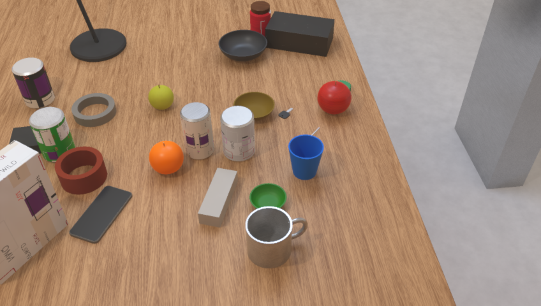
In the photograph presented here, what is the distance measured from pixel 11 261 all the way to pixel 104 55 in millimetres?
698

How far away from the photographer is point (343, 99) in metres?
1.311

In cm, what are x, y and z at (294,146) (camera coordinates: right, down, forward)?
(5.3, -1.3, 119.6)

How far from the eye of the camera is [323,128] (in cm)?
132.4

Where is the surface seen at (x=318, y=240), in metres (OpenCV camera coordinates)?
(0.095, 0.175, 1.083)

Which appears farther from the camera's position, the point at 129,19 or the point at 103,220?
the point at 129,19

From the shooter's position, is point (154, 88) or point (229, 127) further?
point (154, 88)

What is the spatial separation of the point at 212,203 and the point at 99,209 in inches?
9.47

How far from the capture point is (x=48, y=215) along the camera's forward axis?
1053mm

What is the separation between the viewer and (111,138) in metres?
1.302

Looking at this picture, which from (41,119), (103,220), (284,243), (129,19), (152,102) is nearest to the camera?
(284,243)

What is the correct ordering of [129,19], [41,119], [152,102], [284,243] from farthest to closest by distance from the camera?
[129,19] > [152,102] > [41,119] > [284,243]

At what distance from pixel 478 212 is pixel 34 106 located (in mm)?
1714

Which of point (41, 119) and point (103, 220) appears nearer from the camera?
point (103, 220)

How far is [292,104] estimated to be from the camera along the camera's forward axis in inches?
54.77

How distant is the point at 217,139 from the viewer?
4.256 ft

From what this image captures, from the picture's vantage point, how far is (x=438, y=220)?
2190mm

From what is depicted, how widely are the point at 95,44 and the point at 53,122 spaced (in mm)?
458

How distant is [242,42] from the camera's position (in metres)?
1.579

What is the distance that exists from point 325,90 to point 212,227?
0.449 metres

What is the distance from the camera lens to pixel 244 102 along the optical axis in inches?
54.24

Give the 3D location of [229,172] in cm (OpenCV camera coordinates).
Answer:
(-8.9, 4.2, 117.3)

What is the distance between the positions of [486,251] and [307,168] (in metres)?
1.231
